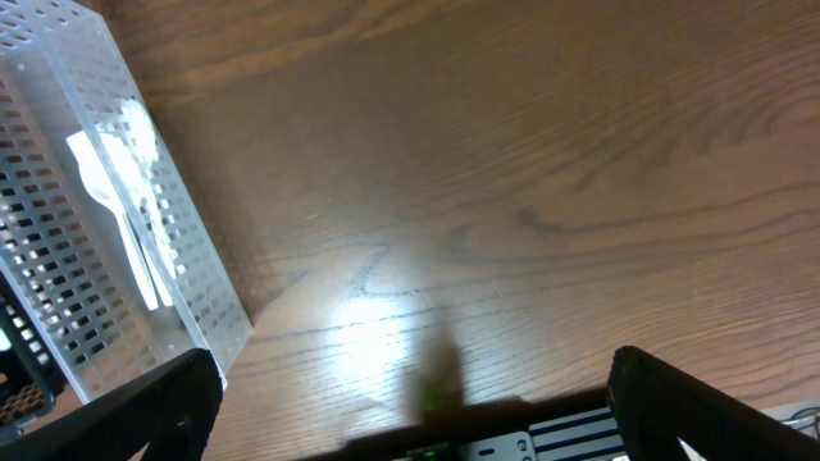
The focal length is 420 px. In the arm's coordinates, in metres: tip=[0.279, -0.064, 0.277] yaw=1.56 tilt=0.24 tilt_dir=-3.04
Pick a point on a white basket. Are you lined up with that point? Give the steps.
White basket: pixel (67, 82)
Going straight down, the gripper lands at: (417, 206)
Error right in the image ≈ -0.239 m
Error up in the image ≈ 0.097 m
Image right, in the arm's axes = (cos(yaw), sin(yaw)) = (cos(1.56), sin(1.56)) = (0.011, 1.000)
Image up, in the arm's axes = (-sin(yaw), cos(yaw)) = (-1.000, 0.011)
Move = error right × image right + error up × image up = -0.239 × (0.011, 1.000) + 0.097 × (-1.000, 0.011) = (-0.100, -0.238) m
New position = tip + move = (0.279, -0.064) + (-0.100, -0.238) = (0.179, -0.302) m
Distance to move = √((-0.100)² + (-0.238)²) = 0.258 m
Lined up (within 0.02 m)? 0.258 ≥ 0.02, so no
